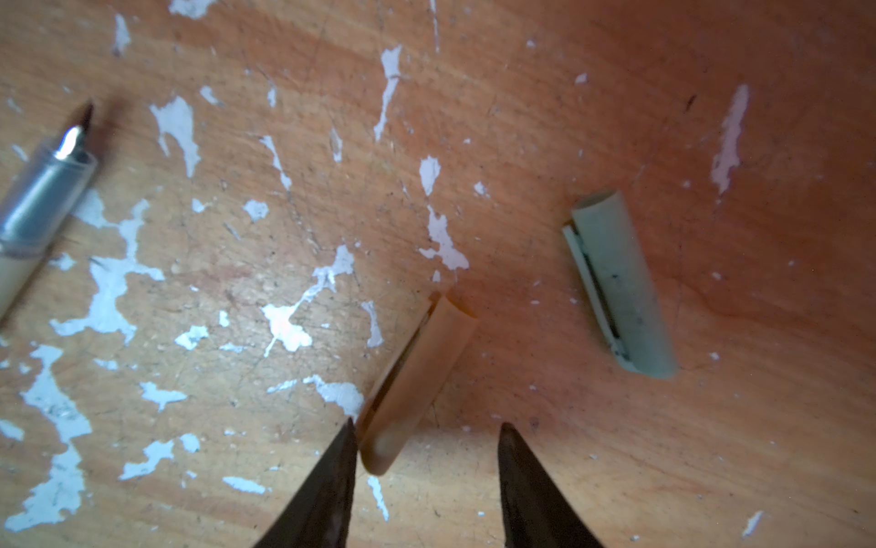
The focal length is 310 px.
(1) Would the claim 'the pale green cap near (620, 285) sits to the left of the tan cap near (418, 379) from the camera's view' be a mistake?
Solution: yes
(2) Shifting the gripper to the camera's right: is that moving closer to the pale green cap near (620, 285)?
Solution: yes
